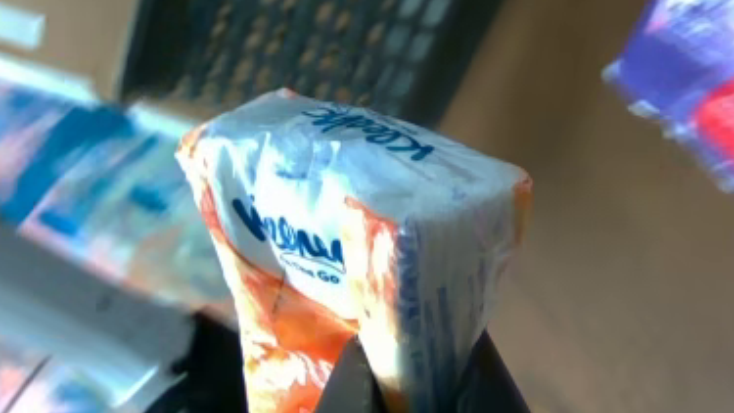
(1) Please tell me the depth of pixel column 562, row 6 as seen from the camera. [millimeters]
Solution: Looks like 410 mm.
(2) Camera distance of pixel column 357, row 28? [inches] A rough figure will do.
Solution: Looks like 21 in.
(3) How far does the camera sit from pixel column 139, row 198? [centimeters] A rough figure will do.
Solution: The camera is 113 cm from pixel column 139, row 198.
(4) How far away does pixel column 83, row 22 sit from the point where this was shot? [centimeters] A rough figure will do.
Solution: 88 cm from the camera.
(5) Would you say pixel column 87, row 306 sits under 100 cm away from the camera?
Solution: yep
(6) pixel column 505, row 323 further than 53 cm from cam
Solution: nope
